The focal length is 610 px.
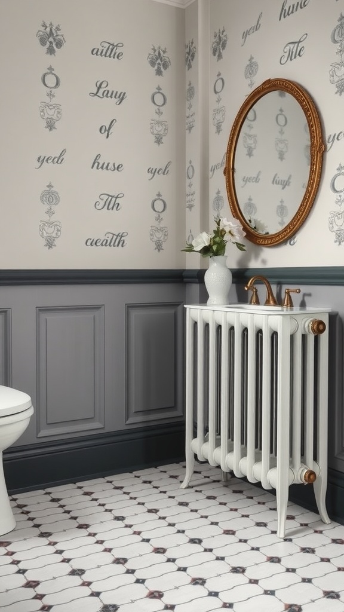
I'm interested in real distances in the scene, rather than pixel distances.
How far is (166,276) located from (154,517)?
3.81 feet

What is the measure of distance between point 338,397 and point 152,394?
1.03 metres

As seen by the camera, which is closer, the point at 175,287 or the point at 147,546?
the point at 147,546

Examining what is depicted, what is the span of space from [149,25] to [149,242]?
1027mm

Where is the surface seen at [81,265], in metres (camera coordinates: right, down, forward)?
(-0.41, -0.19, 2.76)

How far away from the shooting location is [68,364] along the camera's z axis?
8.98 ft

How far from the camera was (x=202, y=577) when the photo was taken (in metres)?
1.85

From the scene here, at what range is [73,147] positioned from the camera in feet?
8.91

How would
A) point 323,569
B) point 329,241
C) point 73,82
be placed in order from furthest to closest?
point 73,82 → point 329,241 → point 323,569

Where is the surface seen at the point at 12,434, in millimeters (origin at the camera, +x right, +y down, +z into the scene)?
(-552, 447, 2117)

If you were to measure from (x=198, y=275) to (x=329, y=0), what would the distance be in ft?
4.20

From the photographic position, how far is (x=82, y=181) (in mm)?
2746

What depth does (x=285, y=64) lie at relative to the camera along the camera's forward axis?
96.2 inches

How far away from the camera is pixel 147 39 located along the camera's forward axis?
9.54 feet

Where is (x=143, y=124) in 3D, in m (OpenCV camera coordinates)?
(-0.14, -0.87, 2.92)

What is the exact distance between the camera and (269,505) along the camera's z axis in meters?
2.44

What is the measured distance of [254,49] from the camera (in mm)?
2619

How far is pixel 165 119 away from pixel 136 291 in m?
0.86

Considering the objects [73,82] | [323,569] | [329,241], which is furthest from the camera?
[73,82]

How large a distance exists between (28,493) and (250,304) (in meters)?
1.24

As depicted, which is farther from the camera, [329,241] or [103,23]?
[103,23]

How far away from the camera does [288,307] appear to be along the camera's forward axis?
2.30 metres

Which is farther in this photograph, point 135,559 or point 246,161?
point 246,161
